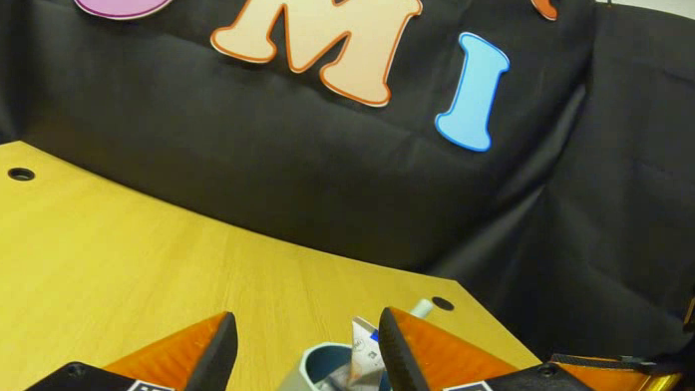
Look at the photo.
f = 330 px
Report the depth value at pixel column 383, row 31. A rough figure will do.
The depth is 55 cm.
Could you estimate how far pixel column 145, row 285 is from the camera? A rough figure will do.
About 29 cm.
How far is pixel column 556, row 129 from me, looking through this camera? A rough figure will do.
Pixel column 556, row 129 sits about 79 cm away.
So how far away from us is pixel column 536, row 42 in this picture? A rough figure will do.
That's 68 cm.
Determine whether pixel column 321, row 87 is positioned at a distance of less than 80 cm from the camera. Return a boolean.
True
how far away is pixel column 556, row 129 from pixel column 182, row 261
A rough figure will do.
~99 cm
